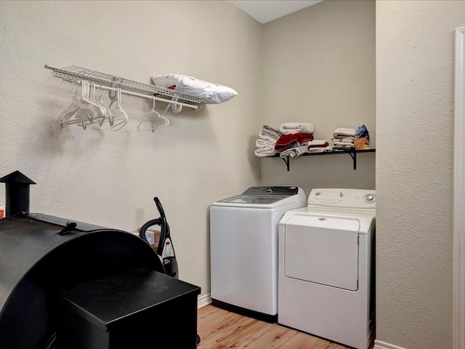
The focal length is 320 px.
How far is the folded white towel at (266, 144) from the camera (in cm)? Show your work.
Edge pixels: (255, 142), (274, 146)
Real size ≈ 19.1 cm
Size in pixels = √((274 - 255)² + (146 - 142)²) = 19 px
Distance from the camera = focal length · real size / size in pixels = 320 · 19.1 / 19 = 321.7 cm
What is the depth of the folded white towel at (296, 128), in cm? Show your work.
Edge pixels: (278, 128), (314, 127)
Real size ≈ 34.4 cm
Size in pixels = √((314 - 278)² + (128 - 127)²) = 36 px
Distance from the camera = focal length · real size / size in pixels = 320 · 34.4 / 36 = 305.8 cm
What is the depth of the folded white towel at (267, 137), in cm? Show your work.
Edge pixels: (258, 132), (275, 142)
Real size ≈ 19.7 cm
Size in pixels = √((275 - 258)² + (142 - 132)²) = 20 px
Distance from the camera = focal length · real size / size in pixels = 320 · 19.7 / 20 = 315.2 cm
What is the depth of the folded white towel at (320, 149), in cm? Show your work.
Edge pixels: (308, 150), (332, 148)
Real size ≈ 21.5 cm
Size in pixels = √((332 - 308)² + (150 - 148)²) = 24 px
Distance from the camera = focal length · real size / size in pixels = 320 · 21.5 / 24 = 286.7 cm
